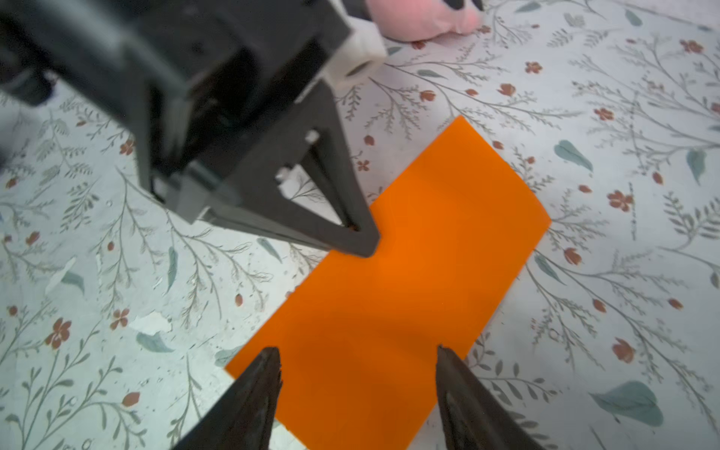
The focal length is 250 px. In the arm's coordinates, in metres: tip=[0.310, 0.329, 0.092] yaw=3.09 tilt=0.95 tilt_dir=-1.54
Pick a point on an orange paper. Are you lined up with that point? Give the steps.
Orange paper: at (358, 330)
Where the gripper would land if lowered straight down: (363, 361)
Offset right in the image: about -0.003 m
Offset up in the image: about 0.014 m
Image right, in the arm's axes = (cos(yaw), sin(yaw)) = (cos(3.09), sin(3.09)) = (-0.999, 0.052)
Image up, in the arm's axes = (-sin(yaw), cos(yaw)) = (-0.052, -0.999)
Move = offset right * image right + offset up * image up = -0.003 * (-0.999, 0.052) + 0.014 * (-0.052, -0.999) = (0.002, -0.014) m
Goal = tip + move = (0.310, 0.329) + (0.002, -0.014) = (0.312, 0.315) m
Distance to move = sqrt(0.002^2 + (-0.014)^2) = 0.014 m
Lined up (within 0.02 m)? 0.014 < 0.02, so yes
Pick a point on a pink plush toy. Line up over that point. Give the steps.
Pink plush toy: at (408, 21)
Where the gripper would land if lowered straight down: (363, 361)
Offset right in the image: about 0.047 m
Offset up in the image: about 0.264 m
Image right, in the arm's axes = (cos(yaw), sin(yaw)) = (cos(3.09), sin(3.09)) = (-0.999, 0.052)
Image up, in the arm's axes = (-sin(yaw), cos(yaw)) = (-0.052, -0.999)
Move = offset right * image right + offset up * image up = 0.047 * (-0.999, 0.052) + 0.264 * (-0.052, -0.999) = (-0.061, -0.261) m
Goal = tip + move = (0.310, 0.329) + (-0.061, -0.261) = (0.249, 0.068) m
Distance to move = sqrt((-0.061)^2 + (-0.261)^2) = 0.268 m
Lined up before moving (within 0.02 m)? 0.268 >= 0.02, so no
